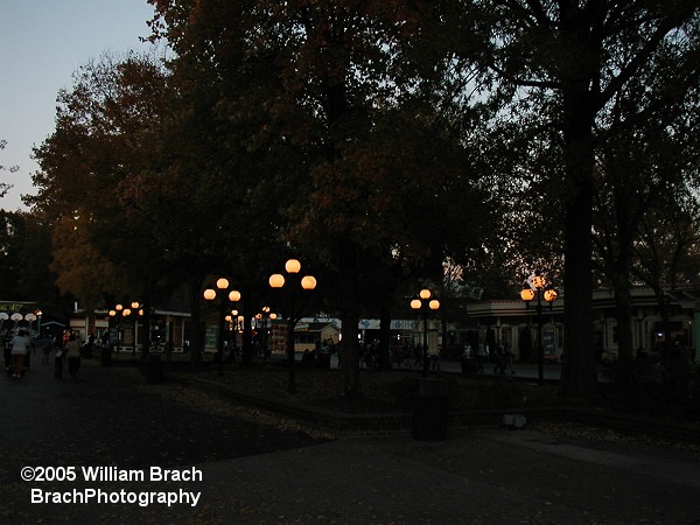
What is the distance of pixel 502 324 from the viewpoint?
180 feet

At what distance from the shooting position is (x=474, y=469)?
9883mm

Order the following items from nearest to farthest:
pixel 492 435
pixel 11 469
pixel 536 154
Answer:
1. pixel 11 469
2. pixel 492 435
3. pixel 536 154

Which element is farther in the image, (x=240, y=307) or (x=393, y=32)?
(x=240, y=307)

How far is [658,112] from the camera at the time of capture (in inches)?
609

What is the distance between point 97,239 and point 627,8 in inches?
903

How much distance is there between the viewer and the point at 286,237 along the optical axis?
580 inches

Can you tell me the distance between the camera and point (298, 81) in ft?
49.4

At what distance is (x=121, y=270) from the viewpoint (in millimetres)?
34281

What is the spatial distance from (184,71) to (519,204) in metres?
8.34

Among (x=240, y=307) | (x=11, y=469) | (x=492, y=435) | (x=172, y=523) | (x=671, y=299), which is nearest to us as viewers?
(x=172, y=523)

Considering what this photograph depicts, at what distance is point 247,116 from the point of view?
15031 mm

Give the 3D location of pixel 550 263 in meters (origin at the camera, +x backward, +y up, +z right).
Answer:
(-22.48, -0.02, 6.17)

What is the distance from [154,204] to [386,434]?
1439 centimetres

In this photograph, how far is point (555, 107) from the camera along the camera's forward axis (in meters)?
17.0

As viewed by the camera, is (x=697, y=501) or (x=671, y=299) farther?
(x=671, y=299)

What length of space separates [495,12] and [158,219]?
14862 millimetres

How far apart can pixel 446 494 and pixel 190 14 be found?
11.6 metres

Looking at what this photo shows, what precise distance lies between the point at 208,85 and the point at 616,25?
9208 mm

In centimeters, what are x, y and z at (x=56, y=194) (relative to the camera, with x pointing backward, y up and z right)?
(-3145, 294, -1266)

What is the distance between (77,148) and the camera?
3075 centimetres

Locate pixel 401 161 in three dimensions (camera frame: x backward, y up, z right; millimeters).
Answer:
(-13914, 1926, 991)

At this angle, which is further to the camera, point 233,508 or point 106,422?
point 106,422
